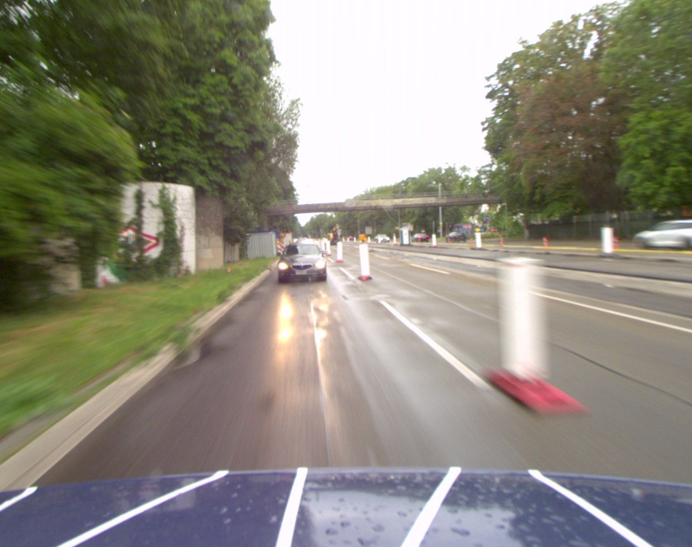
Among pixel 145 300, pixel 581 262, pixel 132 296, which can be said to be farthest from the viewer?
pixel 581 262

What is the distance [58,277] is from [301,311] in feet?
18.8

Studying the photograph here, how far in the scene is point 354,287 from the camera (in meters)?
14.3

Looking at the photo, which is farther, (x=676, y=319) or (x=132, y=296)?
(x=132, y=296)

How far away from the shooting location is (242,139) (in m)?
22.1

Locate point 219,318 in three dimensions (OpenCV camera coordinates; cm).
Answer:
(-268, 92, 923)

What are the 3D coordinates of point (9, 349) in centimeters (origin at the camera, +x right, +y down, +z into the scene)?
(-503, 113, 633)

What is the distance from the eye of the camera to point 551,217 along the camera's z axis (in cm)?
5164

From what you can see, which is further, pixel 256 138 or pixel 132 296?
pixel 256 138

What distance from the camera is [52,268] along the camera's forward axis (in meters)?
9.37

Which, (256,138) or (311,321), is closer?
(311,321)

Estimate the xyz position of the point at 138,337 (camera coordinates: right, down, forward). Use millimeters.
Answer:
(-3290, 990, 6870)

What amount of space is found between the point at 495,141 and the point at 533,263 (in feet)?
138

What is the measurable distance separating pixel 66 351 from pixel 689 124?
121ft

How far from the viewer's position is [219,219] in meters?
24.8

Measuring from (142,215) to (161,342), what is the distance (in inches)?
533

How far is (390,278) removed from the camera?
16673 millimetres

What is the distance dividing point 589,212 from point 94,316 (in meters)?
49.2

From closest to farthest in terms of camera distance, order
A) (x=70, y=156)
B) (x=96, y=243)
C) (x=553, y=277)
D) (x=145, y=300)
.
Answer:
1. (x=70, y=156)
2. (x=96, y=243)
3. (x=145, y=300)
4. (x=553, y=277)

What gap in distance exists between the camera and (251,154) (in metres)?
23.8

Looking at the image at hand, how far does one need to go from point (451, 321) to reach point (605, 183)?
47900mm

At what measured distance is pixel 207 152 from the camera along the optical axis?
71.5 feet

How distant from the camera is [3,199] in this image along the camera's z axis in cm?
647
